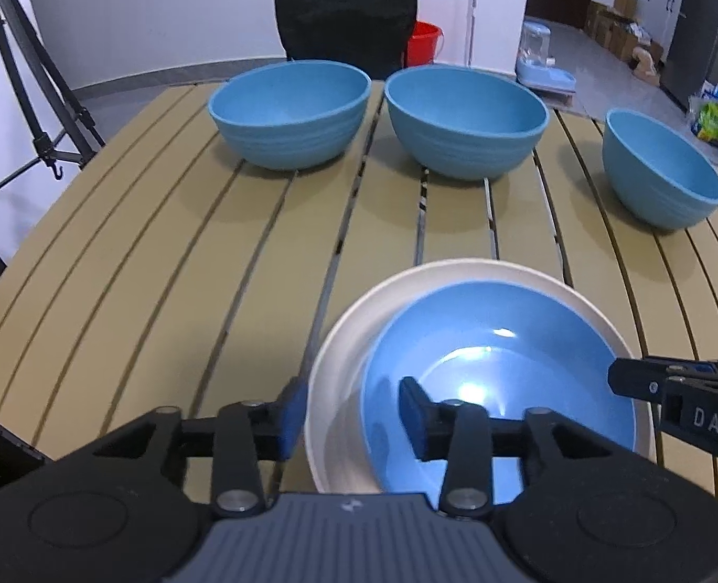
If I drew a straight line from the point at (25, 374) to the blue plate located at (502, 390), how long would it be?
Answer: The straight-line distance between the point at (25, 374) and the blue plate located at (502, 390) is 34.0cm.
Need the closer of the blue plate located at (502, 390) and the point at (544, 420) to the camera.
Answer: Of the blue plate located at (502, 390) and the point at (544, 420), nearest the camera position is the point at (544, 420).
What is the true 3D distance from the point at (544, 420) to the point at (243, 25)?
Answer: Measured in 3D, the distance from the point at (544, 420) to the point at (243, 25) is 201.7cm.
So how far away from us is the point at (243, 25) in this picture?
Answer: Seen from the camera, the point at (243, 25) lies at a depth of 150.8cm.
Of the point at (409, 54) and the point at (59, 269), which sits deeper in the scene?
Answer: Seen from the camera, of the point at (409, 54) and the point at (59, 269) the further one is the point at (409, 54).
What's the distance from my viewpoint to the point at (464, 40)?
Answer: Relative to the camera, the point at (464, 40) sits at a depth of 141.3cm.
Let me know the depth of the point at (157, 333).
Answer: The point at (157, 333) appears at a camera distance of 24.6cm.
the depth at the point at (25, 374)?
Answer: The distance from the camera to the point at (25, 374) comes out to 22.1cm.
